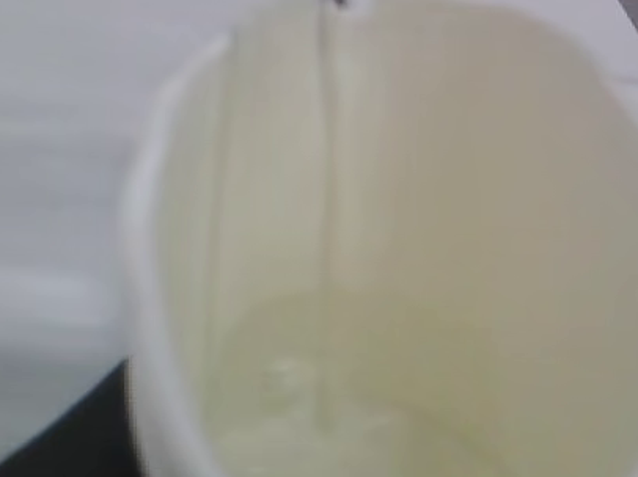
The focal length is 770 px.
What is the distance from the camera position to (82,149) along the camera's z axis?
25.6cm

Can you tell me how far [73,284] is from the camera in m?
0.208

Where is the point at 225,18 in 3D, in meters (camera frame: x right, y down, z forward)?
(-0.043, -0.102, 0.350)

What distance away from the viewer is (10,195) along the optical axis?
234mm

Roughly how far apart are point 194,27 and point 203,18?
1.2 cm

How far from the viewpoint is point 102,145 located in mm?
259

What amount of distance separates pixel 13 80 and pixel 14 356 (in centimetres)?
13.8

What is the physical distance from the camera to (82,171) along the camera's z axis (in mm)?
247

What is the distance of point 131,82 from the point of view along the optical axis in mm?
294

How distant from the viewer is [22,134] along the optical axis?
26.0 cm

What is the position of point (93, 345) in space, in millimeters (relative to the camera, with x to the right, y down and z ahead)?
(-54, 26, 192)

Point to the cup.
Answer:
(495, 223)

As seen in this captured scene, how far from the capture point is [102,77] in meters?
0.295
